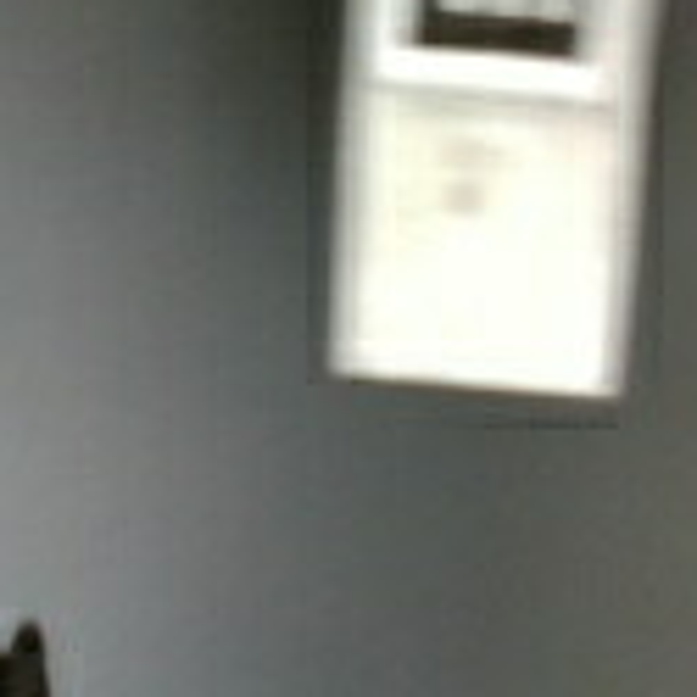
Measured from the camera, pixel 493,320 is 10.3 cm away.
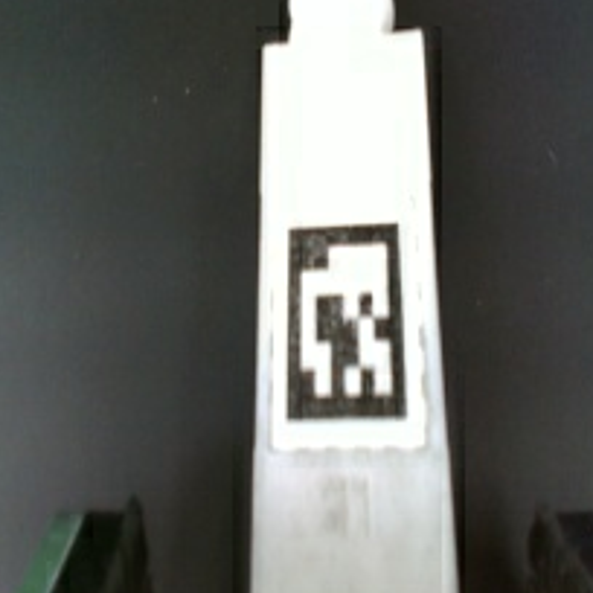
Measured from the camera, pixel 219,47 is 13.1 cm away.
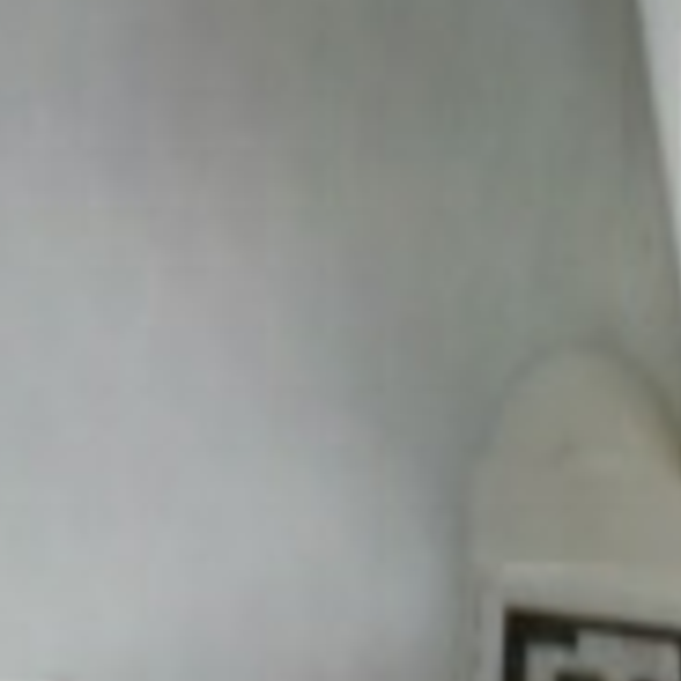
Measured from the camera, pixel 85,433 is 17.6 cm away.
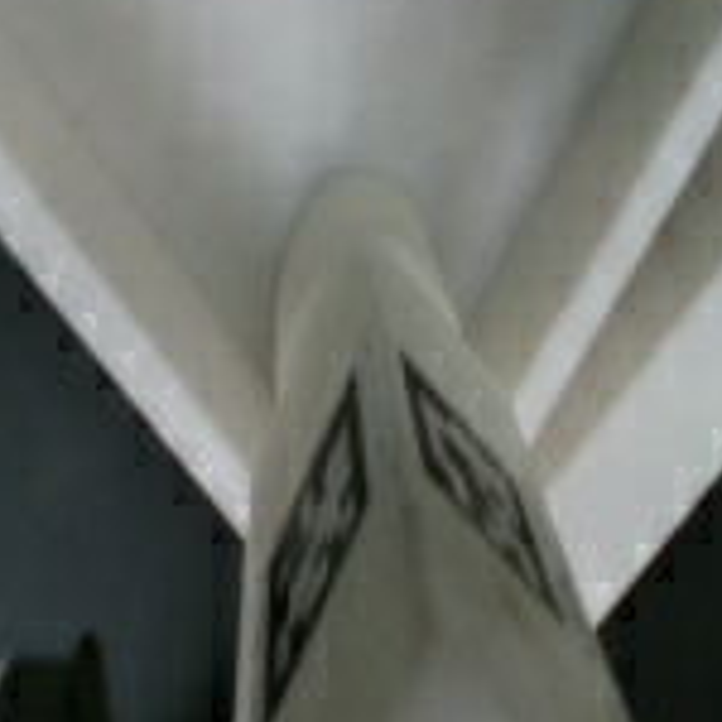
Measured from the camera, pixel 363,315 is 10.3 cm away.
